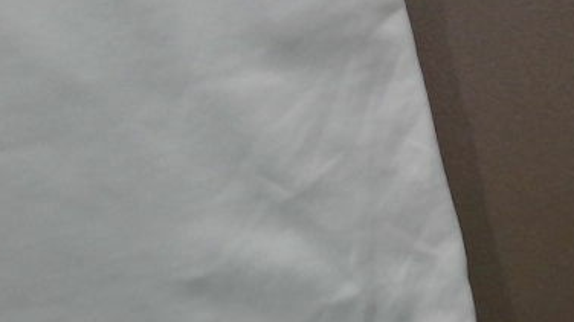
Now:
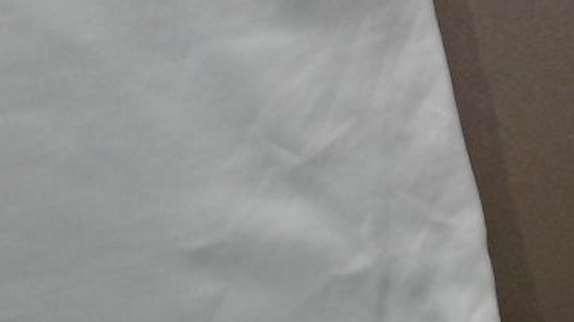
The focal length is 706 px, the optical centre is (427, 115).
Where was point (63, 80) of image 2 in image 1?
[66, 119]
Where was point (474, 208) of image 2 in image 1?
[454, 239]
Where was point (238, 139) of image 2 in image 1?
[232, 174]
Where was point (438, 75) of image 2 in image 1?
[421, 112]
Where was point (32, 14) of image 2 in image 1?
[37, 57]
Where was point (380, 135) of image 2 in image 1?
[366, 169]
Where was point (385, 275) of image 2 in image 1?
[371, 303]
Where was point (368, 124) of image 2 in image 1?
[354, 159]
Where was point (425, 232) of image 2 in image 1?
[409, 262]
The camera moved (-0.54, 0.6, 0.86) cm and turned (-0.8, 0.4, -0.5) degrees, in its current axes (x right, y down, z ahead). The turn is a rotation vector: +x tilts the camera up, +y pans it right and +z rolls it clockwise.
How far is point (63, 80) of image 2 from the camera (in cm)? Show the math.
In image 1: (66, 119)
Lens distortion: small
With the camera's turn undone = (66, 119) rotated by (0.8, -0.4, 0.5) degrees = (60, 106)
Disparity in y = 106 - 80 = 26 px
Pixels from centre = 106 - 115 = -9 px
Depth = (focal length * move down - pixels from centre * move ahead) / disparity = (706 * 0.6 - (-9) * 0.86) / 26 = (423.6 - (-7.74)) / 26 = 431.34 / 26 = 16.6 cm
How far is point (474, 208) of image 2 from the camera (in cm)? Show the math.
In image 1: (454, 239)
Lens distortion: small
With the camera's turn undone = (454, 239) rotated by (0.8, -0.4, 0.5) degrees = (448, 229)
Disparity in x = 448 - 474 = -26 px
Pixels from centre = 448 - 427 = 21 px
Depth = (focal length * move right - pixels from centre * move ahead) / disparity = (706 * (-0.54) - 21 * 0.86) / (-26) = (-381.24 - 18.06) / (-26) = -399.3 / (-26) = 15.4 cm
